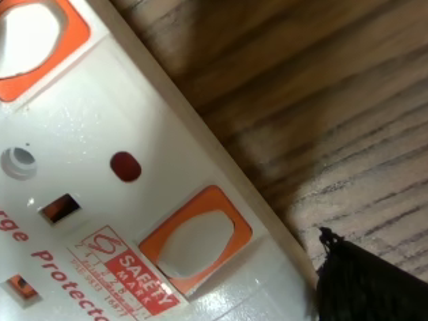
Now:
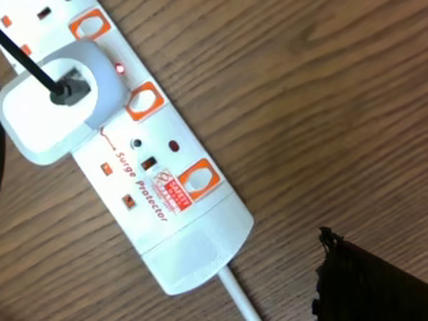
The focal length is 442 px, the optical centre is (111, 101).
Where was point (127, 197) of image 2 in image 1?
[16, 281]
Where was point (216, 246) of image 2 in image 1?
out of view
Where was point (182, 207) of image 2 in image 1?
[156, 308]
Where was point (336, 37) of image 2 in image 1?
out of view
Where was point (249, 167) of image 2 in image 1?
[319, 168]
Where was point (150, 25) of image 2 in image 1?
out of view
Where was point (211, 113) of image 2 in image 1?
[229, 39]
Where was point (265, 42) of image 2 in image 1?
out of view
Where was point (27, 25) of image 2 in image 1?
out of view
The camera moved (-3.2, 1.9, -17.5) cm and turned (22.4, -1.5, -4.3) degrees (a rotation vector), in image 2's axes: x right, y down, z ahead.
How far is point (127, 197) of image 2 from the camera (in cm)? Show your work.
Same point in image 1: (16, 281)
Lens distortion: small
Corrected for the turn = (16, 281) rotated by (-22.4, 1.5, 4.3) degrees = (-23, 523)
Disparity in y = 523 - 197 = 326 px
Pixels from centre = 523 - 101 = 422 px
Depth = (focal length * move down - pixels from centre * move ahead) / disparity = (442 * 1.9 - 422 * (-17.5)) / 326 = (839.8 - (-7385)) / 326 = 8224.8 / 326 = 25.2 cm
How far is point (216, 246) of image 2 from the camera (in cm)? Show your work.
Same point in image 1: out of view, so can't triangulate
Depth by eye ≈ 24.2 cm
